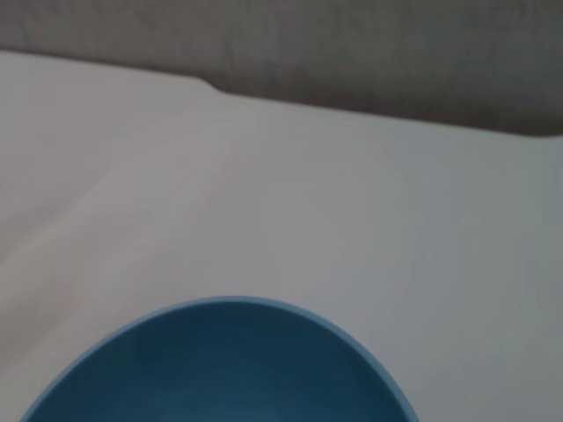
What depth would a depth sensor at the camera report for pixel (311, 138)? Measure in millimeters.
approx. 513mm
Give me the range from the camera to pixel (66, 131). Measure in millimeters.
approx. 548mm
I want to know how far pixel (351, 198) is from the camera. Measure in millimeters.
approx. 438mm
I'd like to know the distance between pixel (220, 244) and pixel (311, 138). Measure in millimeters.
approx. 165mm
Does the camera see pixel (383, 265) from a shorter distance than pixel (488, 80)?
yes
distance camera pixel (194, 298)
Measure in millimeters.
approx. 362mm
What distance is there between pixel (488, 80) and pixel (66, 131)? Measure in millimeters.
approx. 416mm
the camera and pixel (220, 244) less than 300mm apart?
no
